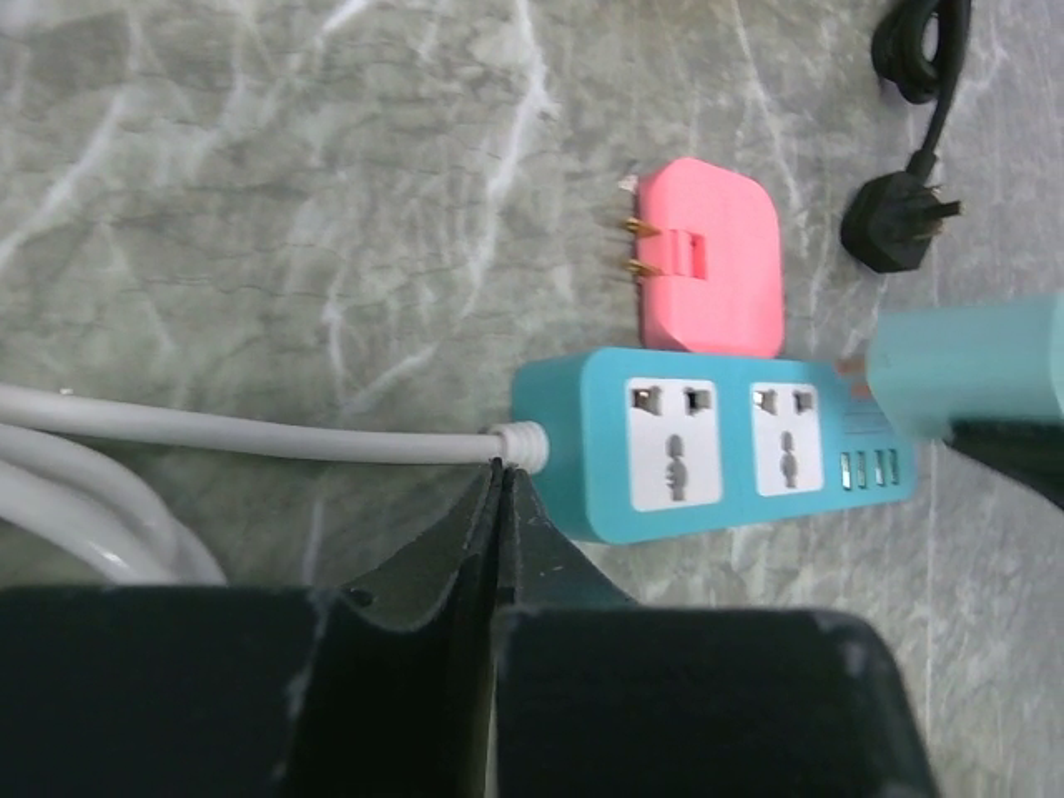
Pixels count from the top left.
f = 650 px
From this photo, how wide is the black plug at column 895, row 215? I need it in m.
roughly 0.04 metres
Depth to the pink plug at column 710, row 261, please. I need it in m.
roughly 0.21 metres
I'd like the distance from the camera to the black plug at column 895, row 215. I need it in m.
roughly 0.27 metres
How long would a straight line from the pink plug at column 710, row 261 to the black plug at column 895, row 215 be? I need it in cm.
roughly 12 centimetres
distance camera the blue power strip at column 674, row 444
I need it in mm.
roughly 170 millimetres
